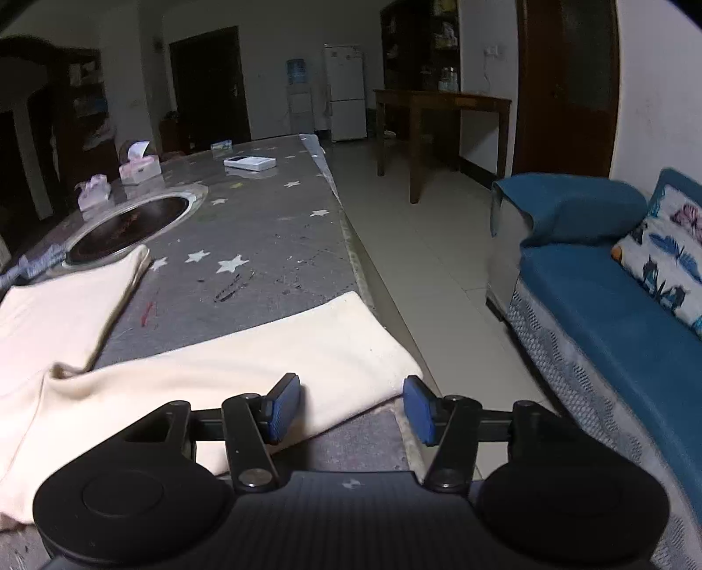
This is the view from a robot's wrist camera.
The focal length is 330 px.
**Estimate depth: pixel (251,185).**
roughly 49.0 centimetres

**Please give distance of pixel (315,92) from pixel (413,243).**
roughly 355.1 centimetres

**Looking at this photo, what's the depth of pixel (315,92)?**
roughly 389.6 centimetres

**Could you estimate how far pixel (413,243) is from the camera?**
roughly 169.6 centimetres

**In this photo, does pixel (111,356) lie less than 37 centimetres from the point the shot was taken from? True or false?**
true

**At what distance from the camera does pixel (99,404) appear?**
roughly 15.2 centimetres

